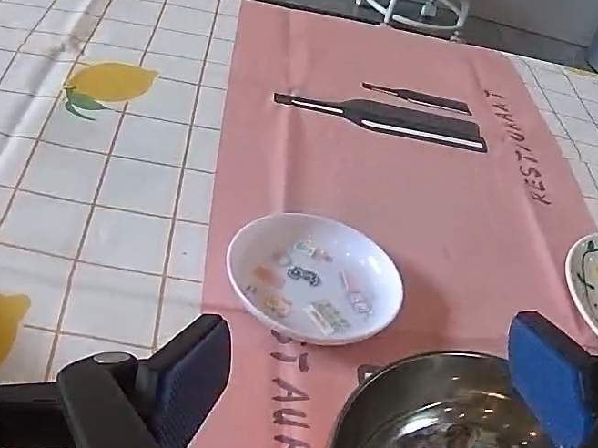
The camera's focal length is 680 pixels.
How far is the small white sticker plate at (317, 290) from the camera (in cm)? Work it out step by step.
Physical size ≈ 10.0 cm
Opposite edges: (229, 245), (398, 313)
Size in pixels = √((398 - 229)² + (313 - 245)²) = 182 px
Depth = focal length × physical size / size in pixels = 680 × 10.0 / 182 = 37.4 cm
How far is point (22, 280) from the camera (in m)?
0.318
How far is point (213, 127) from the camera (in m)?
0.472
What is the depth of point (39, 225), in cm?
35.2
